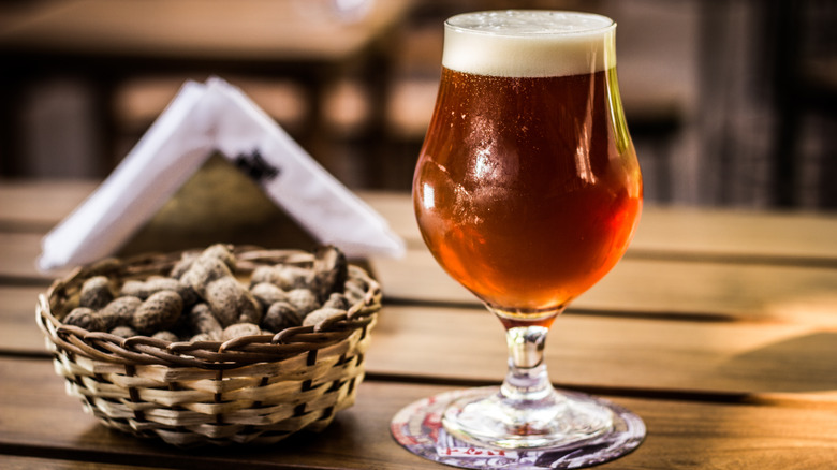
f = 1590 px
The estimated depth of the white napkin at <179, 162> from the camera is 77.3 centimeters.
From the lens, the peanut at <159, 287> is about 64.0 centimeters away.
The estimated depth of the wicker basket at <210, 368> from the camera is 58.0 centimeters.
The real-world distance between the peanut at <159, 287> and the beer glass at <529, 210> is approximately 15.5 centimeters.
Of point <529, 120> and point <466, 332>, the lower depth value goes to point <529, 120>.
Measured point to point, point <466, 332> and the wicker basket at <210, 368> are 19.3 centimeters apart.
